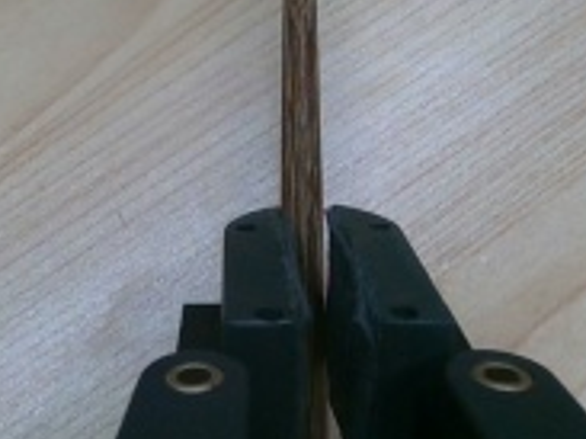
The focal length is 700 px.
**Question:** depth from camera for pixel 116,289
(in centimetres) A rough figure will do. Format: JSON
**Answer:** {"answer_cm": 13}

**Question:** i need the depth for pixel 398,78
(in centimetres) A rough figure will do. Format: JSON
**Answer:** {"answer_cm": 15}

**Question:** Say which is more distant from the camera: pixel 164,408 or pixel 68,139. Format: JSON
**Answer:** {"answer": "pixel 68,139"}

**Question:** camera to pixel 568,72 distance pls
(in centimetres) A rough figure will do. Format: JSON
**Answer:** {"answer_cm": 15}

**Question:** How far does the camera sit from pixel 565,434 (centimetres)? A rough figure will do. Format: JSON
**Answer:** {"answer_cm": 6}

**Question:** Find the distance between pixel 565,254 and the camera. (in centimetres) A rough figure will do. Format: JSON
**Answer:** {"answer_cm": 13}

